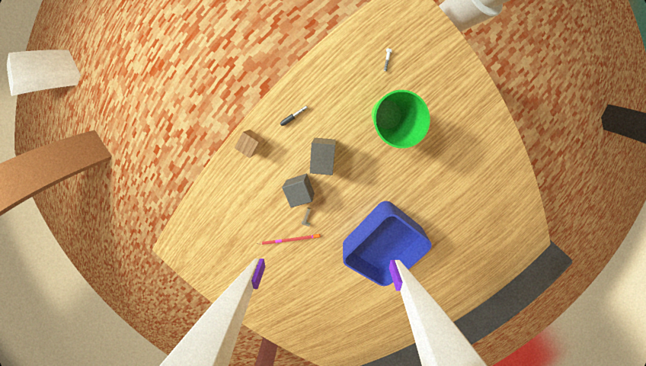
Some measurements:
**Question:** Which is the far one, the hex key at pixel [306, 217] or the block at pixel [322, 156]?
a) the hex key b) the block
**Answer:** a) the hex key

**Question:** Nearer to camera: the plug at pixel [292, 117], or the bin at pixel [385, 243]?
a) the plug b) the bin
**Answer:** a) the plug

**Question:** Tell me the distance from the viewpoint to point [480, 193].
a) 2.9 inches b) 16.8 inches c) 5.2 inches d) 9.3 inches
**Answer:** b) 16.8 inches

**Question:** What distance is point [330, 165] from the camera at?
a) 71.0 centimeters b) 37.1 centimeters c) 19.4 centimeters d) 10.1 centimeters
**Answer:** b) 37.1 centimeters

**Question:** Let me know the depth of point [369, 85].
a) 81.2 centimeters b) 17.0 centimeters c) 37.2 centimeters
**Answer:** c) 37.2 centimeters

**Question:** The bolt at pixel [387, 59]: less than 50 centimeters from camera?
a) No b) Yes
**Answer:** b) Yes

